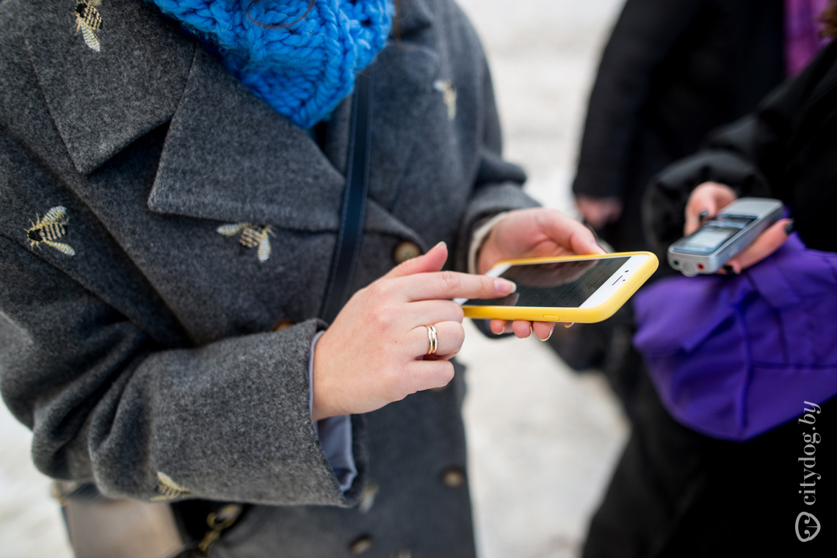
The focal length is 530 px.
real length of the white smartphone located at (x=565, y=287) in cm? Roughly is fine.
About 13 centimetres.
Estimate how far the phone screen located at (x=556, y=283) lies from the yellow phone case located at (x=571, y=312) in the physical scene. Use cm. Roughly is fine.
About 6 centimetres.
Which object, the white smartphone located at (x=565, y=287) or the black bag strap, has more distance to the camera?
The black bag strap.
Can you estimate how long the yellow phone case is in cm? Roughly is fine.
About 12 centimetres.
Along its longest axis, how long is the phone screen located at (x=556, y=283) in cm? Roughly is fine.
About 12 centimetres.
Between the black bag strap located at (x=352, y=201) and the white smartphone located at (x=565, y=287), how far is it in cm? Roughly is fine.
About 19 centimetres.
